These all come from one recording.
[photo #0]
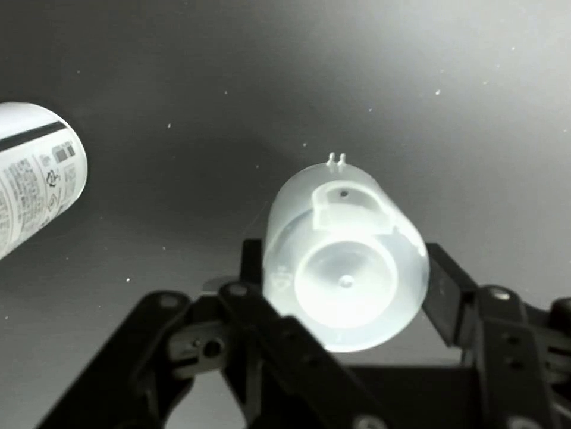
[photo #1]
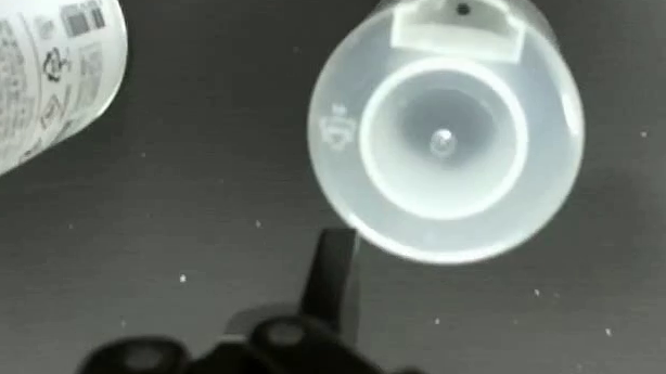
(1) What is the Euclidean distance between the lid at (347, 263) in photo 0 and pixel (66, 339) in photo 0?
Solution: Just about 208 mm.
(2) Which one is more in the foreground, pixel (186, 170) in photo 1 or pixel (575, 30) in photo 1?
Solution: Pixel (575, 30) in photo 1.
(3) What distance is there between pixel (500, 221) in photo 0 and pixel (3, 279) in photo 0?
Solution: Best guess: 288 mm.
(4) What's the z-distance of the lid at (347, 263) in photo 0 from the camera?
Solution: Somewhere near 144 mm.
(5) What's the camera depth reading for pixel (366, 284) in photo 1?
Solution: 241 mm from the camera.
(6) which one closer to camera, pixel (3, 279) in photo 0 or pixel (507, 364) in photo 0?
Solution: Pixel (507, 364) in photo 0, I think.
